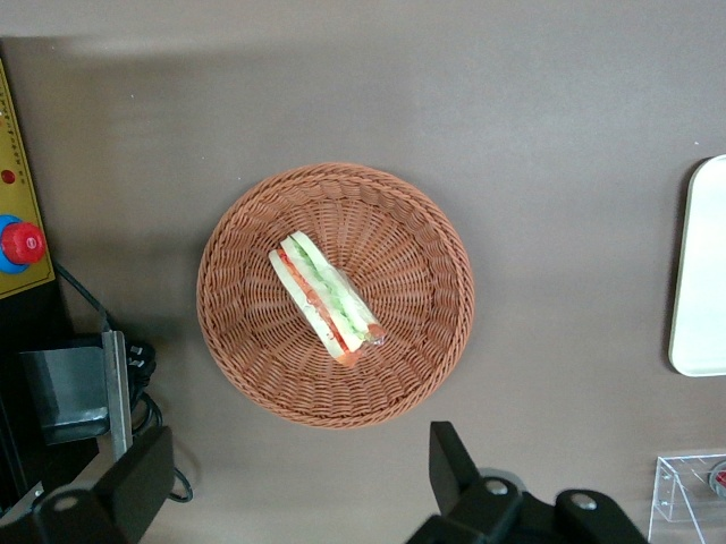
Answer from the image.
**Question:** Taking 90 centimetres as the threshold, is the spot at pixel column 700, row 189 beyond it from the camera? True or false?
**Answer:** false

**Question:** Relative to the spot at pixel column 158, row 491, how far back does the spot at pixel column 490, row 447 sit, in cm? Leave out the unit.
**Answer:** 43.7

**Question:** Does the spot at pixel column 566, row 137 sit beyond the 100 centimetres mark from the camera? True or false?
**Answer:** false

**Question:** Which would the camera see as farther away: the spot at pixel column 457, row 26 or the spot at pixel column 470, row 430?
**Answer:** spot at pixel column 470, row 430

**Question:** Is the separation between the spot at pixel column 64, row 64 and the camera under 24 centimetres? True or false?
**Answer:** false

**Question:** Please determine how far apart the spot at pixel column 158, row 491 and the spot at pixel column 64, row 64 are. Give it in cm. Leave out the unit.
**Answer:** 50.2

